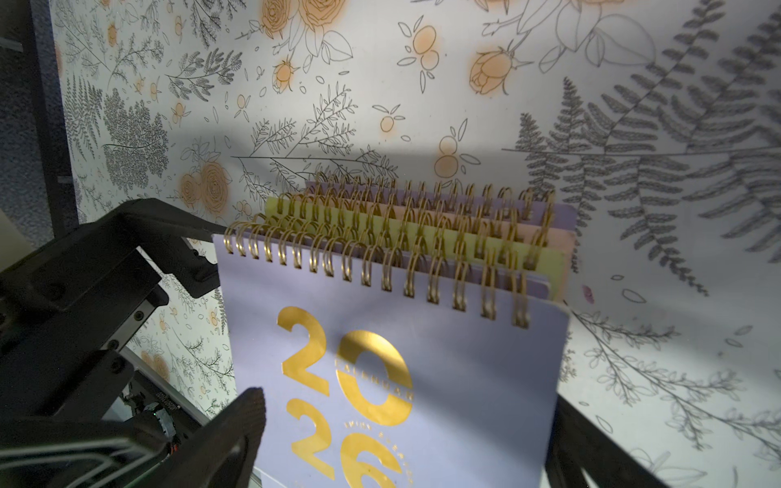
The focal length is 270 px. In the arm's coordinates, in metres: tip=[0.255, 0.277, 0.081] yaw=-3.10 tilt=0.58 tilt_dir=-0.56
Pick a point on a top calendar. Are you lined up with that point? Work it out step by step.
Top calendar: pixel (444, 358)
Where the gripper would land: (404, 389)
Offset right in the image ≈ 0.015 m
Offset up in the image ≈ 0.015 m
Image right, in the arm's axes = (cos(yaw), sin(yaw)) = (cos(-3.10), sin(-3.10)) = (-0.999, -0.042)
Image up, in the arm's axes = (-sin(yaw), cos(yaw)) = (0.042, -0.999)
Move = offset right * image right + offset up * image up = 0.015 * (-0.999, -0.042) + 0.015 * (0.042, -0.999) = (-0.014, -0.016) m
Target = tip + move = (0.255, 0.277) + (-0.014, -0.016) = (0.241, 0.261) m
Length of the move = sqrt((-0.014)^2 + (-0.016)^2) = 0.021 m
Lined up (within 0.02 m)? 0.021 >= 0.02, so no
